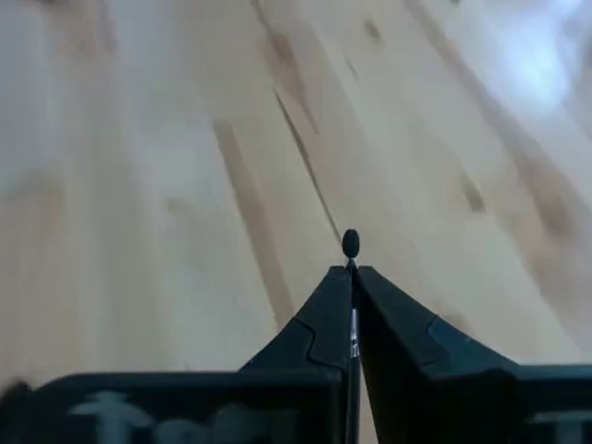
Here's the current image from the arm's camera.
between point (168, 151) and point (112, 359) which is further from camera
A. point (112, 359)
B. point (168, 151)
B. point (168, 151)
Where along the depth axis is point (389, 327), counting from the camera?
A. 2.0 in
B. 2.8 in
C. 1.4 in
D. 1.0 in
B. 2.8 in
Compute the depth of point (237, 301) in camera coordinates.
A. 16.5 in
B. 7.9 in
B. 7.9 in
Camera-to-point (120, 290) range?
A. 8.1 in
B. 3.1 in
C. 5.0 in
D. 2.0 in
A. 8.1 in
How far off is point (104, 324) from whoever took this picture?
A. 33.2 in
B. 16.1 in
C. 7.8 in
C. 7.8 in
